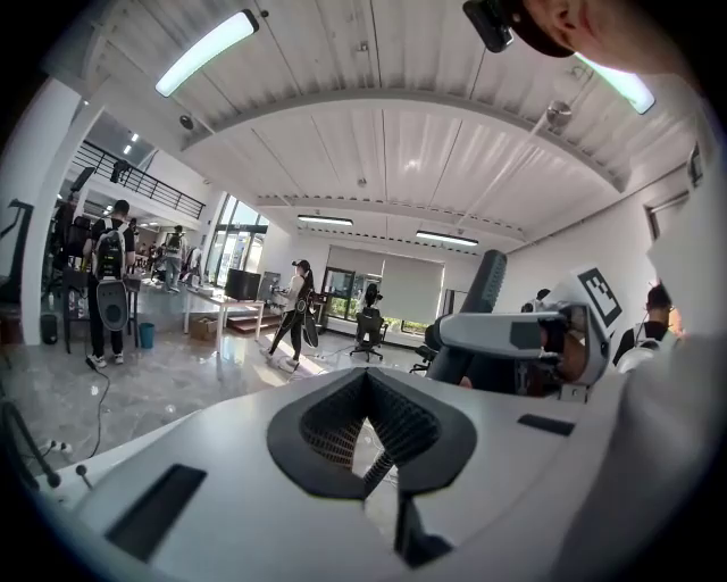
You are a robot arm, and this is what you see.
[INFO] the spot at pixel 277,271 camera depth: 4832 mm
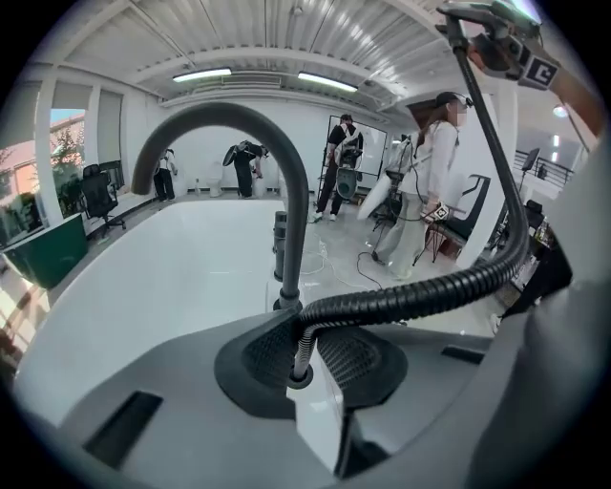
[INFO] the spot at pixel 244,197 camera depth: 3066 mm
